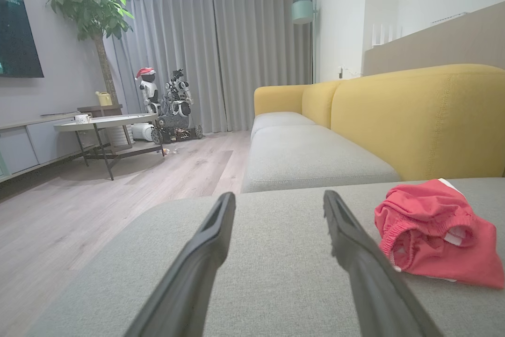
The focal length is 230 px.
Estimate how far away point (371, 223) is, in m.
0.400
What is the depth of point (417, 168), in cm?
78.7
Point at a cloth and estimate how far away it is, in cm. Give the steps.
Location: (438, 239)
Edge pixels: (374, 217), (495, 239)
Apparent size = sqrt((495 - 374)^2 + (239 - 217)^2) = 123 px
Actual size: about 15.5 cm
Distance from the camera = focal length * actual size / apparent size = 230 * 15.5 / 123 = 29.0 cm
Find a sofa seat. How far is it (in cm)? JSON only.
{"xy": [303, 157], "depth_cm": 89.0}
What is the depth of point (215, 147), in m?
2.784
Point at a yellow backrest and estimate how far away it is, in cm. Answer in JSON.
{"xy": [430, 116], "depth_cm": 71.0}
